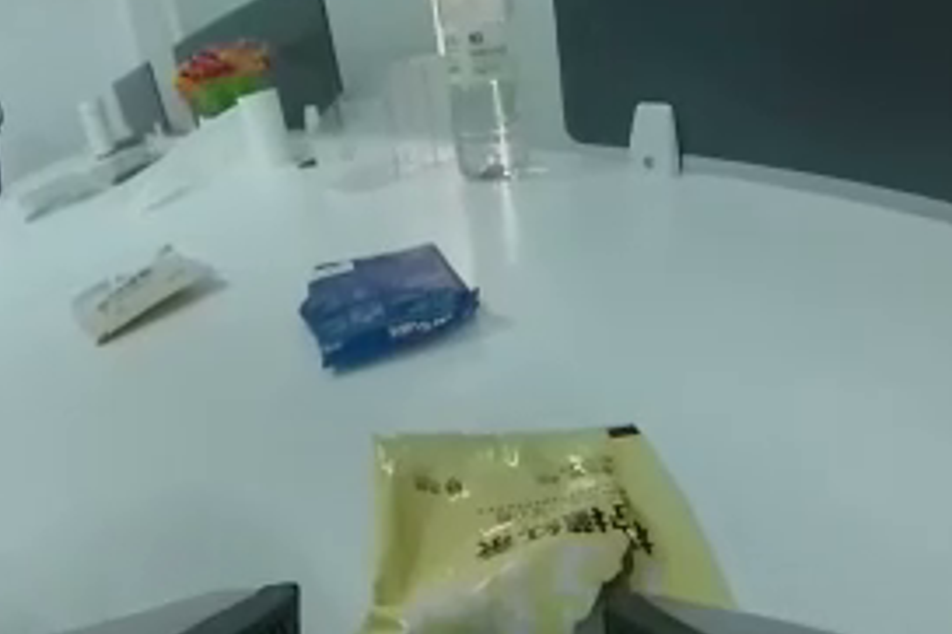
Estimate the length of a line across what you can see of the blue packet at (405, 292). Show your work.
Actual size ≈ 8.1 cm
Edge pixels: (310, 328), (458, 273)
Size in the image = √((458 − 310)² + (328 − 273)²) = 158 px
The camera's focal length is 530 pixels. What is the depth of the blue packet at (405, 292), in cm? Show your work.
Depth = focal length × actual size ÷ size in the image = 530 × 8.1 ÷ 158 = 27.2 cm
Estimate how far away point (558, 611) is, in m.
0.10
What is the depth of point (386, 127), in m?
0.50
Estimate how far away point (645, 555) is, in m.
0.11
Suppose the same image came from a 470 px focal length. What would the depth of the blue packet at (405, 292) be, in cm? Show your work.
Depth = focal length × actual size ÷ size in the image = 470 × 8.1 ÷ 158 = 24.1 cm
